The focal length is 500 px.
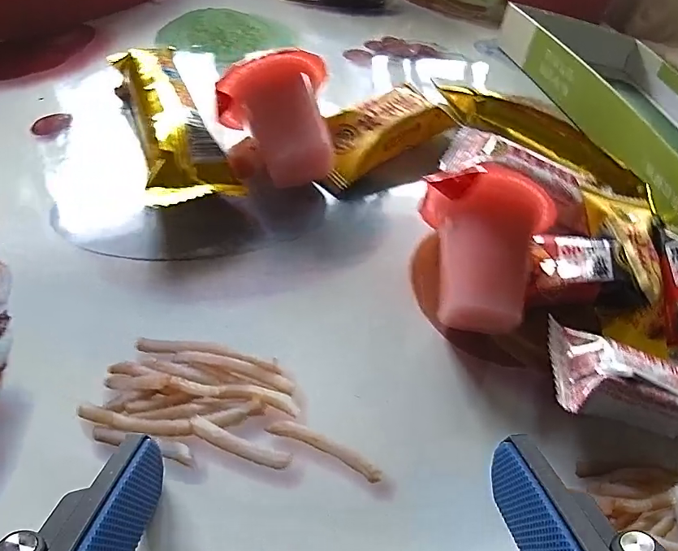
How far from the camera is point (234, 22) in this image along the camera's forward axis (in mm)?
293

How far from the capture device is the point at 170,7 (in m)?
0.304

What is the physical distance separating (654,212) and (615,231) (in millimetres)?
46

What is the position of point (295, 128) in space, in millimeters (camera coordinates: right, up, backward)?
(-15, 53, -176)

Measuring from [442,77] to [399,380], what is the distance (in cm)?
20.6

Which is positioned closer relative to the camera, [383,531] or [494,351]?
[383,531]

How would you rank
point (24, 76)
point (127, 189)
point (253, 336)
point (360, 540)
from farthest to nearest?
point (24, 76), point (127, 189), point (253, 336), point (360, 540)

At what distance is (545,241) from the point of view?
0.570 feet

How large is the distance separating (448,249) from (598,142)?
0.565ft

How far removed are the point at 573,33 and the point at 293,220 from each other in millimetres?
311

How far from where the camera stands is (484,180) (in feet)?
0.479

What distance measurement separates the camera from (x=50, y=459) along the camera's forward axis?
0.364 ft

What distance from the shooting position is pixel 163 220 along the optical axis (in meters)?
0.170

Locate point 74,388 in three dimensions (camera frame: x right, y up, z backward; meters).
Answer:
(-0.075, -0.031, -0.125)

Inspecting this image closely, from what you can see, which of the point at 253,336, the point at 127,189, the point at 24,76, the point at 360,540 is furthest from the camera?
the point at 24,76

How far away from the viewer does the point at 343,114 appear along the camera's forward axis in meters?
0.202

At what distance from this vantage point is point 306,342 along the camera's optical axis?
0.148 m

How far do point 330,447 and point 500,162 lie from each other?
13.4cm

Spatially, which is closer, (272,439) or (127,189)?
(272,439)

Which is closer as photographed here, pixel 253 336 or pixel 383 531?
pixel 383 531

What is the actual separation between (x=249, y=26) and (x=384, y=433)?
26.9 cm

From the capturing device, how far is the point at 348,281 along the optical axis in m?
0.165

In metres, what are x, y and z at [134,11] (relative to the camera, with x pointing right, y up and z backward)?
(-0.142, 0.189, -0.297)
